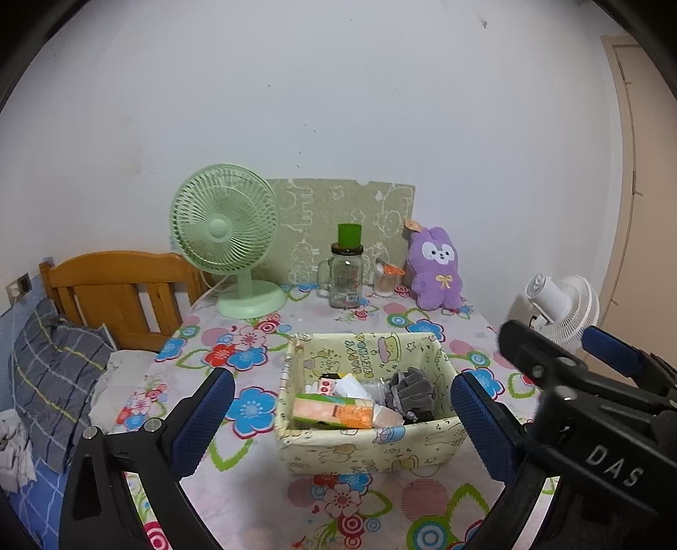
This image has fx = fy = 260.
Compute the depth of the spot at pixel 501,488 in camera coordinates. Answer: ~205 mm
Compute the depth of the spot at pixel 424,392 in camera coordinates. Answer: ~263 mm
Compute the depth of the spot at pixel 553,284 in camera coordinates. Answer: ~597 mm
Compute the depth of the spot at pixel 281,391 in camera coordinates. Answer: ~241 mm
Compute the depth of the spot at pixel 189,295 in camera coordinates. Answer: ~660 mm
Compute the depth of the spot at pixel 185,389 in camera coordinates. Answer: ~341 mm
Does the spot at pixel 293,78 lie beyond 200 mm of the camera? True or false? Answer: true
